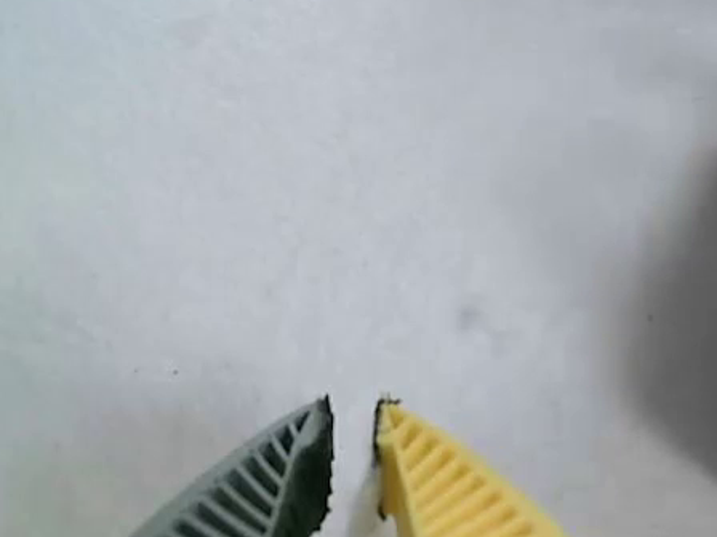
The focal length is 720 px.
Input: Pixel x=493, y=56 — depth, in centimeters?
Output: 29.8 cm.
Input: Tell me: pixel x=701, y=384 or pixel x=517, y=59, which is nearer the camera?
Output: Pixel x=701, y=384.
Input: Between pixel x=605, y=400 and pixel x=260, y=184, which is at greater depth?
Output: Pixel x=260, y=184.
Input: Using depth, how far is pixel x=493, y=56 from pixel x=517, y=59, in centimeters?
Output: 1.0 cm.
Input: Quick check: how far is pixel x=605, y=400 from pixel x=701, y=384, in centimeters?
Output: 2.8 cm.
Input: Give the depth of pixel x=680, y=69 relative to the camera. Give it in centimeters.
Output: 28.3 cm.
